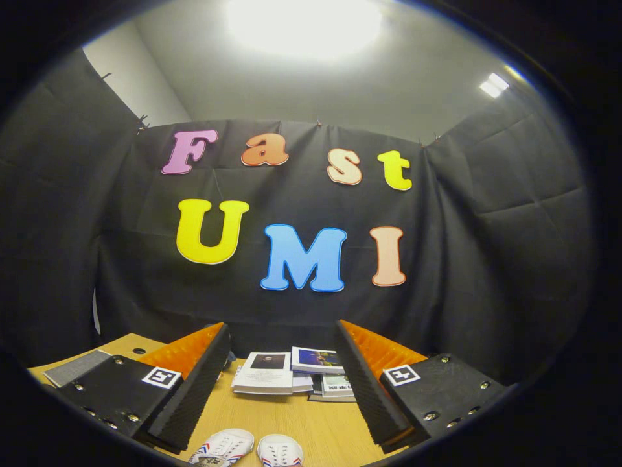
<question>How much further away from here is point x=224, y=111 than point x=299, y=378?</question>
<answer>About 164.8 centimetres.</answer>
<question>Report the depth value at point x=162, y=263.</question>
<answer>About 79.0 centimetres.</answer>
<question>Give an estimate of the distance between point x=400, y=252 and point x=188, y=131.</question>
<answer>About 137.3 centimetres.</answer>
<question>ok so point x=229, y=312 and point x=400, y=252, which one is further away from the camera in this shot</question>
<answer>Point x=400, y=252.</answer>
